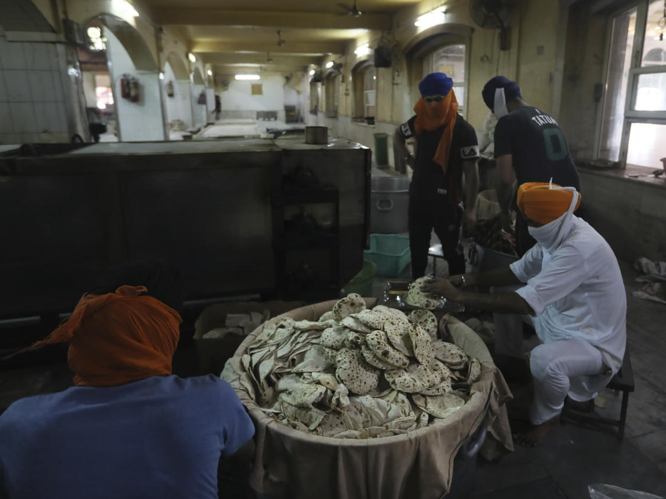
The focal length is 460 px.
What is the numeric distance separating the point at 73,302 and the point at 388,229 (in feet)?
12.6

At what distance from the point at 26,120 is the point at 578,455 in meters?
6.72

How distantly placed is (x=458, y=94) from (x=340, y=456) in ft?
31.4

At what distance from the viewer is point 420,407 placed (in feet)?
6.43

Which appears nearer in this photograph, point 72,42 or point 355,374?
point 355,374

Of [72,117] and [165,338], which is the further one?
[72,117]

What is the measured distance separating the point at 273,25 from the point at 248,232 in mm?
8733

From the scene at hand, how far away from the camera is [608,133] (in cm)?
590

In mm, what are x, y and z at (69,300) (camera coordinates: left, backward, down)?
(1875, -3232, 360)

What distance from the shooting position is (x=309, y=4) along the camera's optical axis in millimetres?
9517

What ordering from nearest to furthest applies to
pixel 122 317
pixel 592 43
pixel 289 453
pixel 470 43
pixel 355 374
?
1. pixel 122 317
2. pixel 289 453
3. pixel 355 374
4. pixel 592 43
5. pixel 470 43

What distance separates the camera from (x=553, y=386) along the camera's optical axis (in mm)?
2288

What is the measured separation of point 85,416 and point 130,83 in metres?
10.1

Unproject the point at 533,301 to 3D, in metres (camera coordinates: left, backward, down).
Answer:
(-0.97, -2.23, 0.25)

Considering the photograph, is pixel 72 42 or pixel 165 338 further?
pixel 72 42

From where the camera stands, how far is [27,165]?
2.91 meters

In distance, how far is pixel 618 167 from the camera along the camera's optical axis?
18.6 ft

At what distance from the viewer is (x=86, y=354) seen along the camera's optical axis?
4.08 feet

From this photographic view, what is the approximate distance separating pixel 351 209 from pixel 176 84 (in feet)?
43.5

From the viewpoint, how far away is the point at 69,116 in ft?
19.0

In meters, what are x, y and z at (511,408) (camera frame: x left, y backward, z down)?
(-1.02, -2.63, 0.91)

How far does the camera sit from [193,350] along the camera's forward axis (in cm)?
349

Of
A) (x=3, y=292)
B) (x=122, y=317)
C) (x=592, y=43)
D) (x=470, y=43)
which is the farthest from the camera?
(x=470, y=43)
